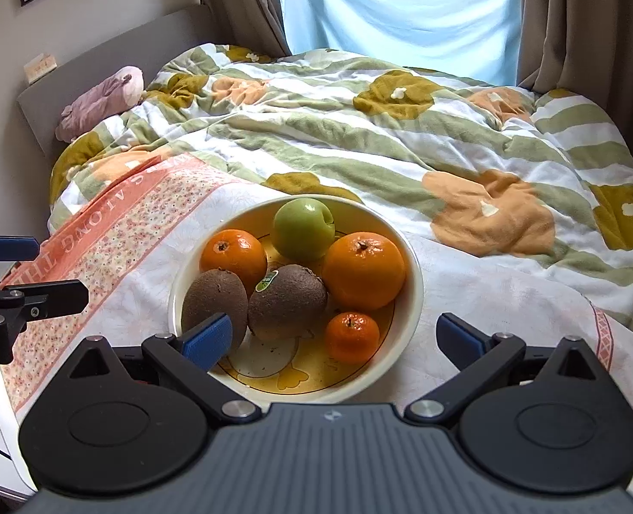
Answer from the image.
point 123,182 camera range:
0.437 meters
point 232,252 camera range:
0.249 meters
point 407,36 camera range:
1.137 meters
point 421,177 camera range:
0.606 meters
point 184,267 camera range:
0.268 meters
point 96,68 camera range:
0.944 meters
